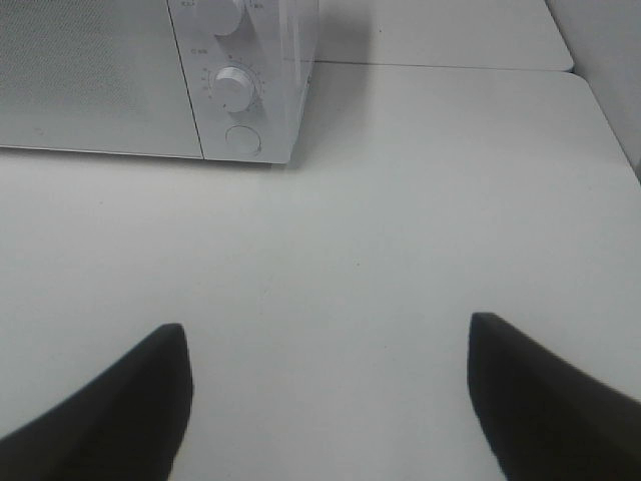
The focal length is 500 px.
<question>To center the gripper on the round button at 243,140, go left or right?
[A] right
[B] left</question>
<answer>[B] left</answer>
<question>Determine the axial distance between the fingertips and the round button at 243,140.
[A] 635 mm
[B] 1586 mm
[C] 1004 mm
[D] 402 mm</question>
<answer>[D] 402 mm</answer>
